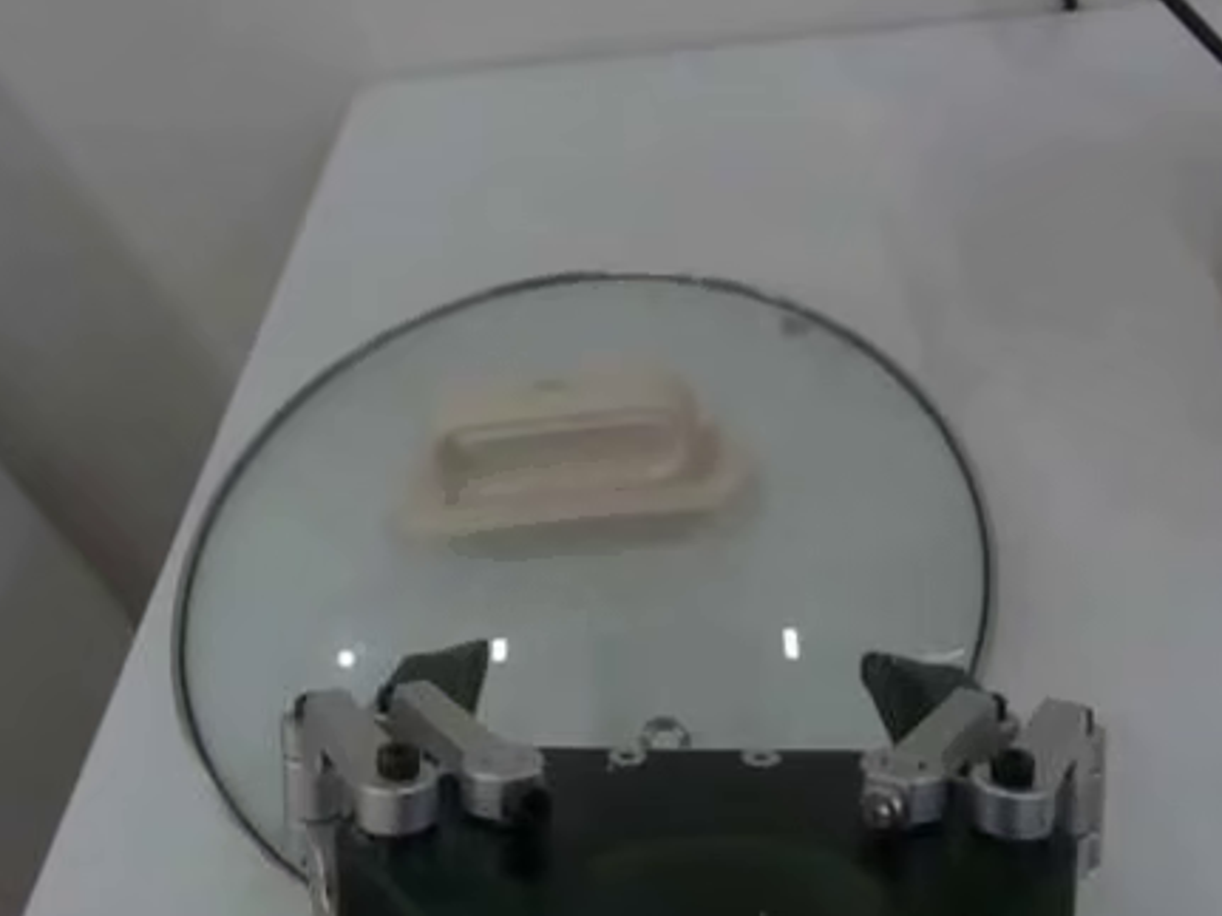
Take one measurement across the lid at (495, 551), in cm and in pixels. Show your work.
Real size ≈ 28.2 cm
Edges: (178, 609), (965, 466)
Size in the image = √((965 - 178)² + (609 - 466)²) = 800 px
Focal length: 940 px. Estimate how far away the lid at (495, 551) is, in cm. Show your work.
Distance = focal length × real size / size in the image = 940 × 28.2 / 800 = 33.1 cm
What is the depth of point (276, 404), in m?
0.397
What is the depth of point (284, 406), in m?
0.387
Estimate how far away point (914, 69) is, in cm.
53.6
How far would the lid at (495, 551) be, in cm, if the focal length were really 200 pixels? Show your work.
Distance = focal length × real size / size in the image = 200 × 28.2 / 800 = 7.0 cm
